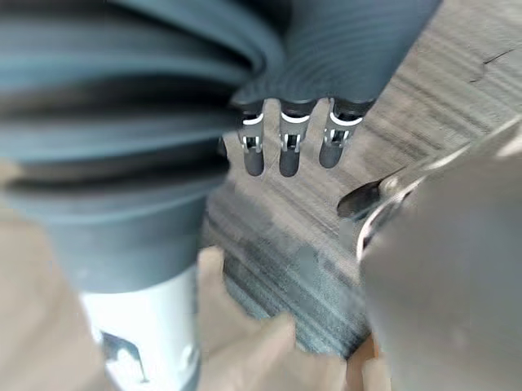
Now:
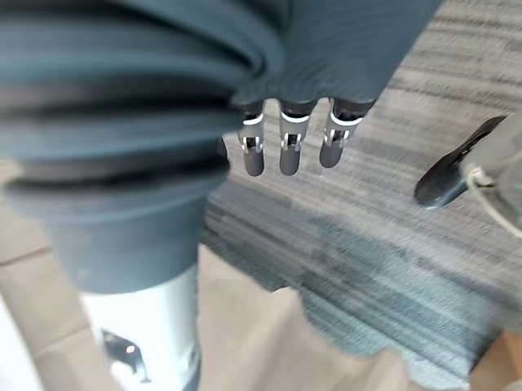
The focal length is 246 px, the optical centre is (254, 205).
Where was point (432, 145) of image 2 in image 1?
[360, 171]
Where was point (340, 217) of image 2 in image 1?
[275, 212]
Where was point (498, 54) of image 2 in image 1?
[421, 118]
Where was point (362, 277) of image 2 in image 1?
[278, 270]
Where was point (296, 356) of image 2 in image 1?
[214, 303]
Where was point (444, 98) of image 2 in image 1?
[377, 138]
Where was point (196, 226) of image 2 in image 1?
on the gripper
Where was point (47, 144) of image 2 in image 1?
on the gripper
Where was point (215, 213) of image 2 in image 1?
hidden
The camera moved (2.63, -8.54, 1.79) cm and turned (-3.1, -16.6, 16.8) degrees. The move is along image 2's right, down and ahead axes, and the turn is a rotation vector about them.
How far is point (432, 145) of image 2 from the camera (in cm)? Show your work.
In image 1: (360, 171)
Lens distortion: small
Without the rotation = (360, 171) rotated by (3.1, 16.6, -16.8) degrees = (440, 103)
Parallax in y = 103 − 145 = -42 px
Pixels from centre = 103 − 205 = -102 px
Depth = (focal length × move down − pixels from centre × move ahead) ÷ parallax = (246 × (-8.54) − (-102) × 1.79) ÷ (-42) = (-2100.84 − (-182.58)) ÷ (-42) = -1918.26 ÷ (-42) = 45.7 cm
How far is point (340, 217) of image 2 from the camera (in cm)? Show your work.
In image 1: (275, 212)
Lens distortion: small
Without the rotation = (275, 212) rotated by (3.1, 16.6, -16.8) degrees = (349, 181)
Parallax in y = 181 − 217 = -36 px
Pixels from centre = 181 − 205 = -24 px
Depth = (focal length × move down − pixels from centre × move ahead) ÷ parallax = (246 × (-8.54) − (-24) × 1.79) ÷ (-36) = (-2100.84 − (-42.96)) ÷ (-36) = -2057.88 ÷ (-36) = 57.2 cm
